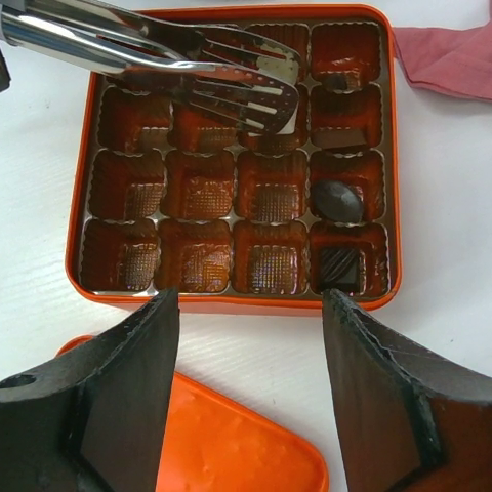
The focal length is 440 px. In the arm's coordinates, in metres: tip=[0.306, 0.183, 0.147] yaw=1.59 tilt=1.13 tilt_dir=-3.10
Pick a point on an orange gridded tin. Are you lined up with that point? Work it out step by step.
Orange gridded tin: pixel (197, 219)
Spot straight below the gripper: (263, 325)
Error right in the image ≈ -0.037 m
Error up in the image ≈ 0.058 m
Image right, in the arm's axes = (cos(yaw), sin(yaw)) = (cos(1.59), sin(1.59)) = (-0.019, 1.000)
Image up, in the arm's axes = (-sin(yaw), cos(yaw)) = (-1.000, -0.019)
Move = error right * image right + error up * image up = -0.037 * (-0.019, 1.000) + 0.058 * (-1.000, -0.019) = (-0.057, -0.038) m
Goal = tip + move = (0.306, 0.183) + (-0.057, -0.038) = (0.249, 0.145) m
Distance to move = sqrt((-0.057)^2 + (-0.038)^2) = 0.069 m
Lined up (within 0.02 m)? 0.069 >= 0.02, so no
